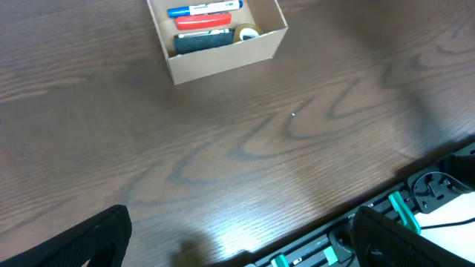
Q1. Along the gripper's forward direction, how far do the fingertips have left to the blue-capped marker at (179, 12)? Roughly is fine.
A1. The blue-capped marker at (179, 12): 40 centimetres.

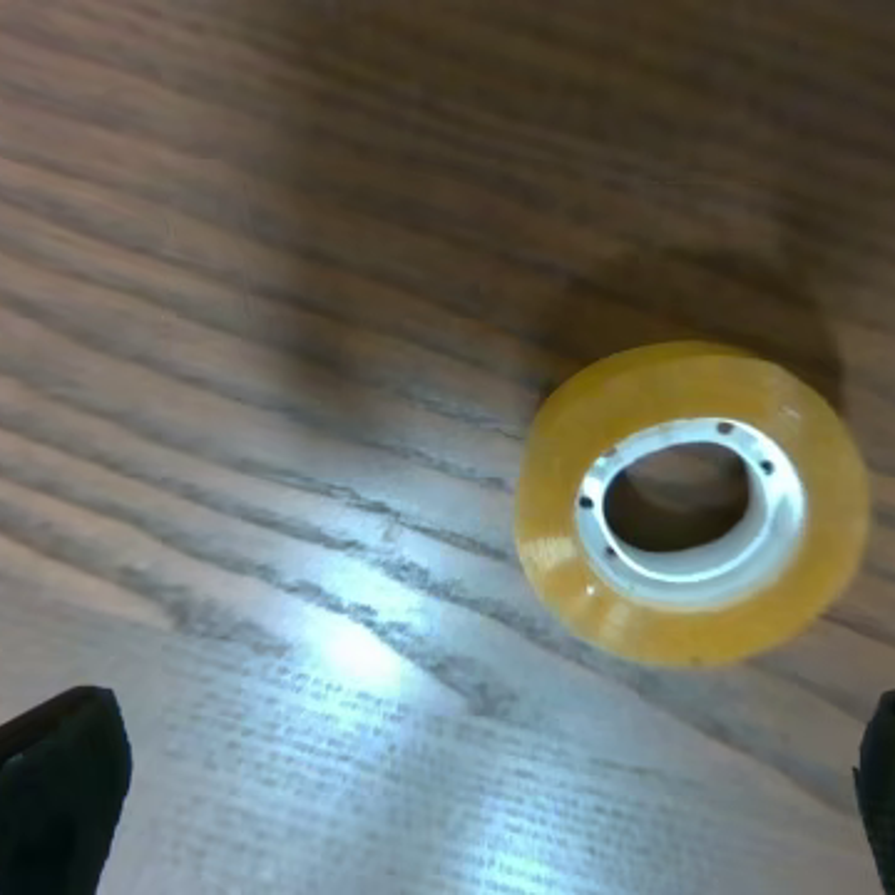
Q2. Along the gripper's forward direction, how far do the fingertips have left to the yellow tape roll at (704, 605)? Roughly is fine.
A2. The yellow tape roll at (704, 605): 4 centimetres.

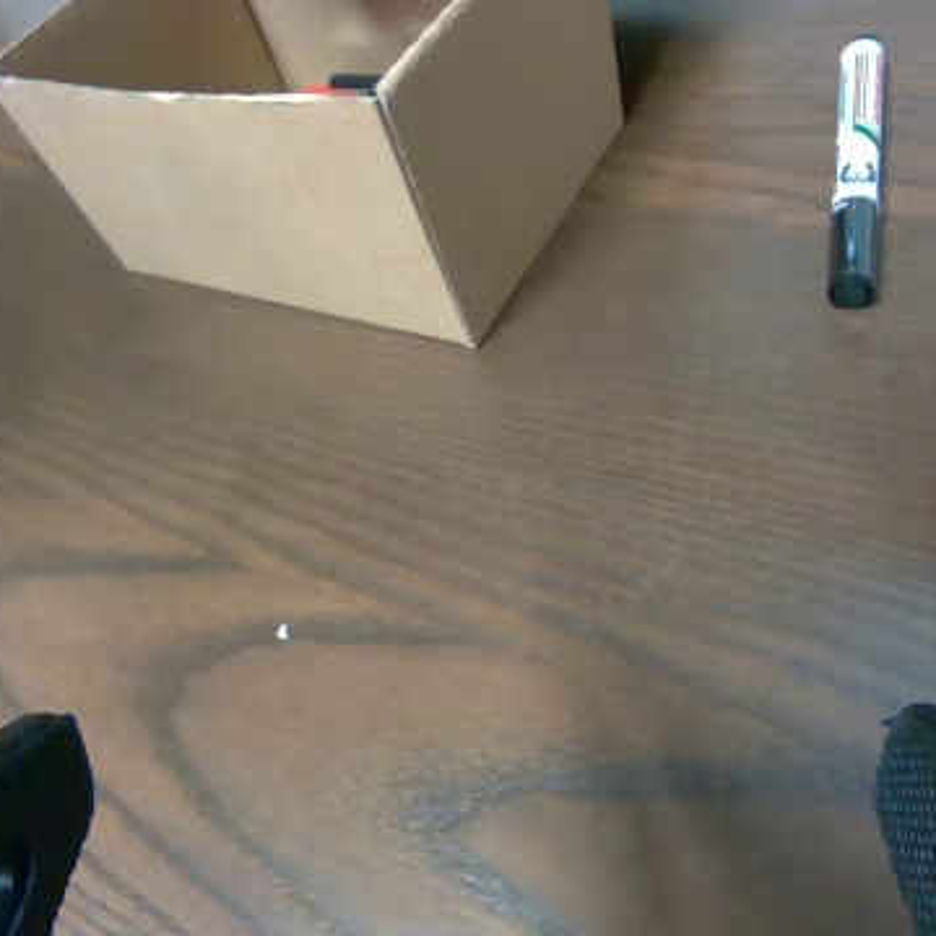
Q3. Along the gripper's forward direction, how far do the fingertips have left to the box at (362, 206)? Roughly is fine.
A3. The box at (362, 206): 20 centimetres.

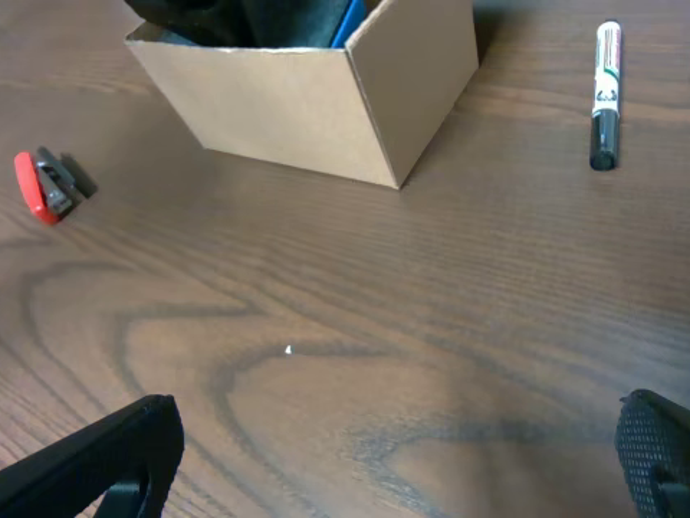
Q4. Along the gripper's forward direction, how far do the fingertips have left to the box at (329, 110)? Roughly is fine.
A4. The box at (329, 110): 20 centimetres.

